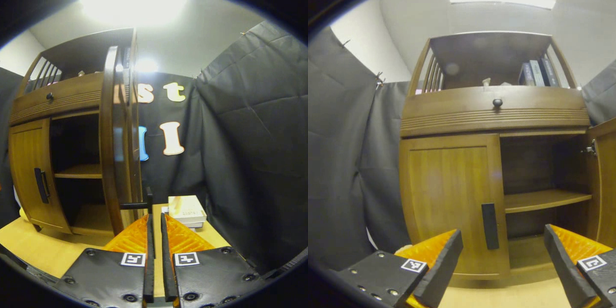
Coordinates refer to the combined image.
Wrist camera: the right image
Query: Is the surface at (429, 252) out past 6 cm from the camera? Return a boolean.
Result: true
Query: Depth estimate for the surface at (551, 75), please.
Result: 28.6 cm
Query: Need the camera-distance difference: the surface at (583, 69) minus the surface at (537, 84).
Result: 25.3 cm
